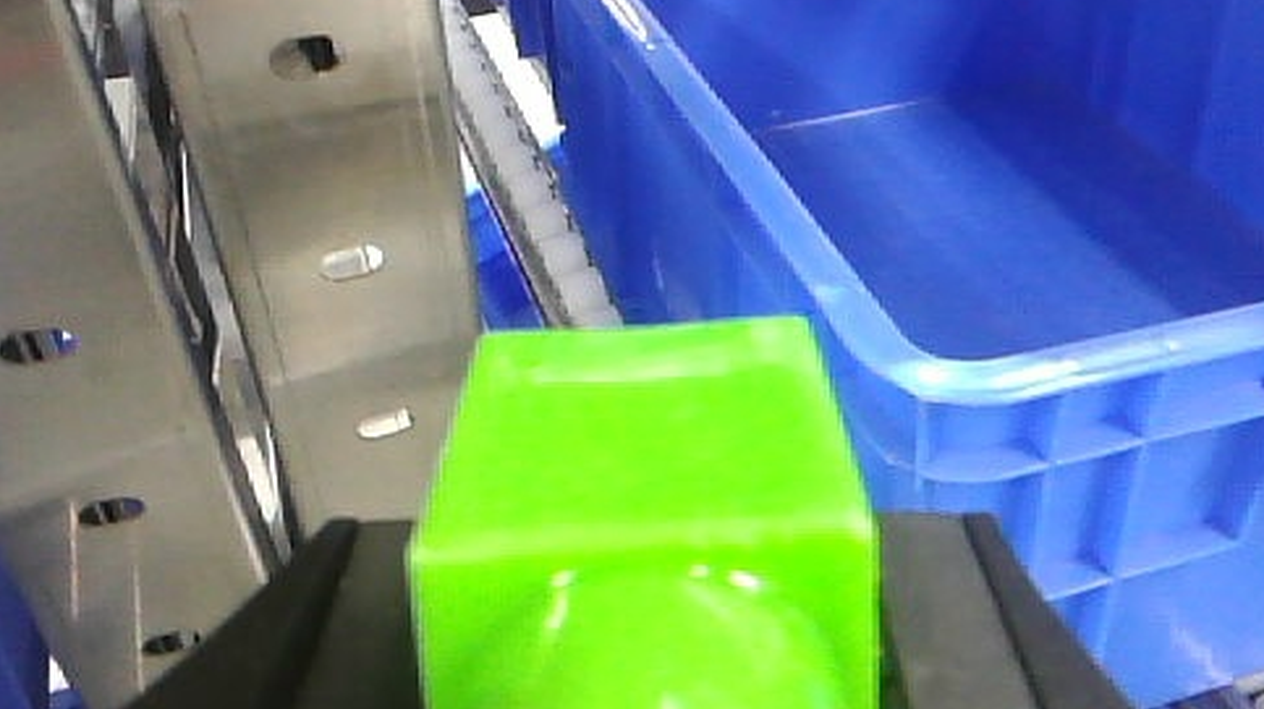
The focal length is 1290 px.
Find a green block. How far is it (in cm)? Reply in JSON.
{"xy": [647, 542], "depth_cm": 8.7}
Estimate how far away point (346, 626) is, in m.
0.098
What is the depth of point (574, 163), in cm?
59.0
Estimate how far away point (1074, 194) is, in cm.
64.7
